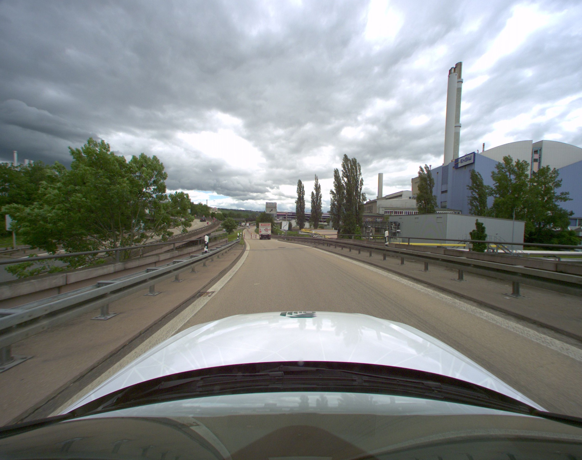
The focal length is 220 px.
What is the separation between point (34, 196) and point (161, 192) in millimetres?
81422

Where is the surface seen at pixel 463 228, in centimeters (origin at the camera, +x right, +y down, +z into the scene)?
(3701, -4, 4777)

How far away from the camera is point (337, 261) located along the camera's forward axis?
394 inches

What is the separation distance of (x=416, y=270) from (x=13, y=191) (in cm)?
8894

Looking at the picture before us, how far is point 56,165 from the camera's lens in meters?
9.39

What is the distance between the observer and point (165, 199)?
13116 millimetres

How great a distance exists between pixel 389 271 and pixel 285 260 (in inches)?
197

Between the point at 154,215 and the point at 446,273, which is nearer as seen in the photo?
the point at 446,273

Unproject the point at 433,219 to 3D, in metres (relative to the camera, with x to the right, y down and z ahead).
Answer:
(34.04, -2.30, 53.79)

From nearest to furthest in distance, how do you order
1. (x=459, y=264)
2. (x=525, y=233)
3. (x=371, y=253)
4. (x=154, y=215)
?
(x=459, y=264)
(x=371, y=253)
(x=154, y=215)
(x=525, y=233)

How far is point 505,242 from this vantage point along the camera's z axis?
5589 mm

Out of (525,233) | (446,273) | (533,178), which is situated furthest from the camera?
(525,233)

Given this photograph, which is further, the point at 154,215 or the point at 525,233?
the point at 525,233

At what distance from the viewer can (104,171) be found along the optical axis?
9.25 m

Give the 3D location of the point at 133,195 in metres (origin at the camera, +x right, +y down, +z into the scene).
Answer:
(-7.72, -1.54, 10.40)

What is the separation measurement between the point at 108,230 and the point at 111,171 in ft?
16.1

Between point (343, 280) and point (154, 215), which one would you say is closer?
point (343, 280)

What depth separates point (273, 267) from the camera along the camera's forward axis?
8.88 meters

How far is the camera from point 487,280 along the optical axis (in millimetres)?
5576

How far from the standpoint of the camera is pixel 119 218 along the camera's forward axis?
11.7 meters

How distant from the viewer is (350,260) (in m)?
10.3

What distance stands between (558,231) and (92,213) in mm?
99877

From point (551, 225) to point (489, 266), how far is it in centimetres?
9127
